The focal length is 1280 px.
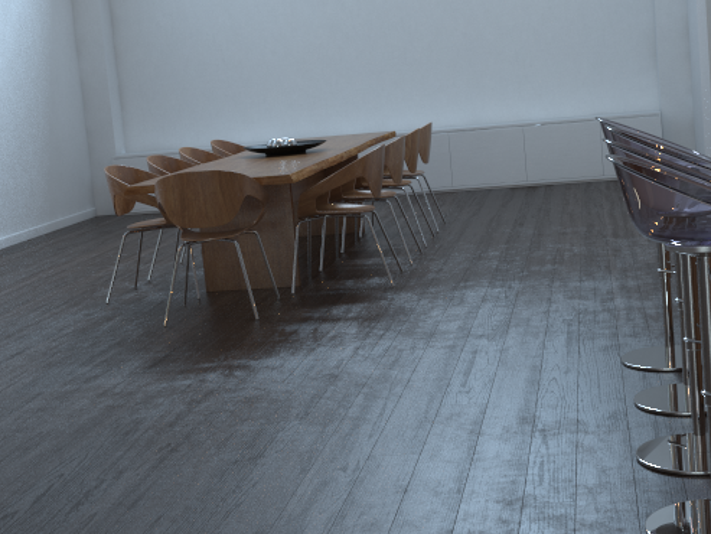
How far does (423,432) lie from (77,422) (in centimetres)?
147

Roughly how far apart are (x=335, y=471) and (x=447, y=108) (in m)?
9.18

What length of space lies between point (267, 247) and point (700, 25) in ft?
9.67

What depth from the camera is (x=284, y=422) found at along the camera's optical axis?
486cm

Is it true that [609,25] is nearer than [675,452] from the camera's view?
No

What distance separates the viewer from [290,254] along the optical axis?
25.9ft

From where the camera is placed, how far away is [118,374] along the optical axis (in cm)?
592

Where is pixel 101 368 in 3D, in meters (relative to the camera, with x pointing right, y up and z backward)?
(-1.20, -0.48, -6.08)

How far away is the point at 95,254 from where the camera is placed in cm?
1034

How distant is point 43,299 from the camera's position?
8.31 m

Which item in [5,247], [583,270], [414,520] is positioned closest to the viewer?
[414,520]

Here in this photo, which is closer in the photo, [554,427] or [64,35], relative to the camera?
[554,427]

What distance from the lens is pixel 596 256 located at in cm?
803

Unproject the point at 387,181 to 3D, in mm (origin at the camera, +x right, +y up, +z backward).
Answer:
(235, 637, -9460)

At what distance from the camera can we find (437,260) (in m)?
8.44

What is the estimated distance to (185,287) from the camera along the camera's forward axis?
755 cm

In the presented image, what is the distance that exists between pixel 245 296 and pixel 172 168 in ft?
5.45

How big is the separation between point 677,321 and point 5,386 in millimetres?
3126

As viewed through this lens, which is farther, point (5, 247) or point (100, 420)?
point (5, 247)

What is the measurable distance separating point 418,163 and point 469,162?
50cm

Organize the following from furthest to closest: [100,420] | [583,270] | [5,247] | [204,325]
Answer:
[5,247] → [583,270] → [204,325] → [100,420]

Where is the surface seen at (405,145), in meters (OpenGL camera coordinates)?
(0.36, 0.86, -9.02)

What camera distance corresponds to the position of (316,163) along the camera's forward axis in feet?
25.6
